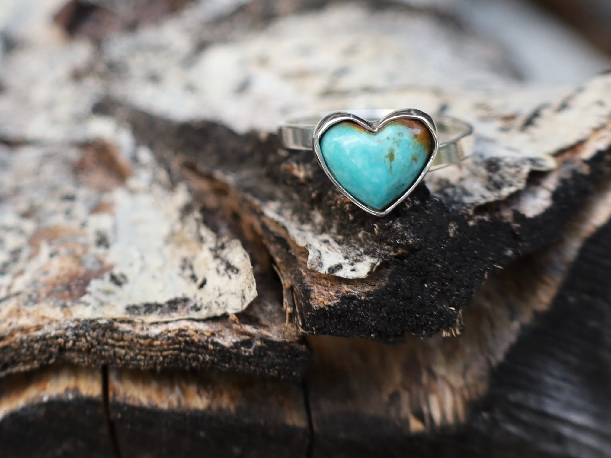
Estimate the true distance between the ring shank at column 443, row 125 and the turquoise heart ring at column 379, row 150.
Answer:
approximately 1.4 centimeters
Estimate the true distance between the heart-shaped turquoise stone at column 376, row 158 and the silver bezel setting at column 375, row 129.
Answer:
approximately 0.5 centimeters
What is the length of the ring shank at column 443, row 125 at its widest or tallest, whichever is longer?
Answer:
approximately 2.1 centimeters
